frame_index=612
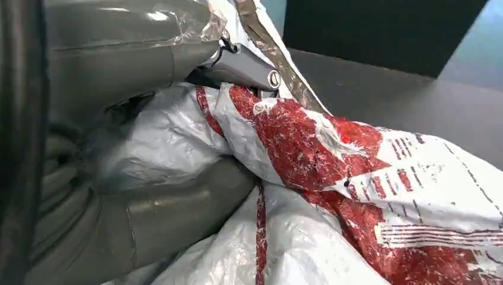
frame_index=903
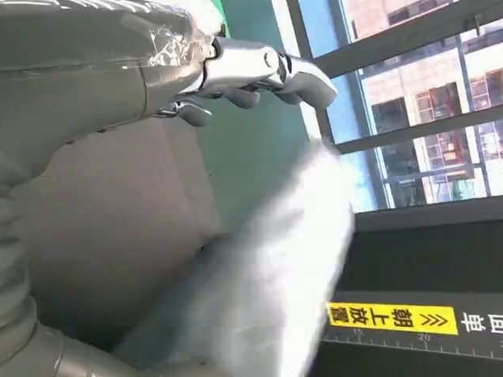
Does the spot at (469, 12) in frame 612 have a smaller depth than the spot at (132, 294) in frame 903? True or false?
True.
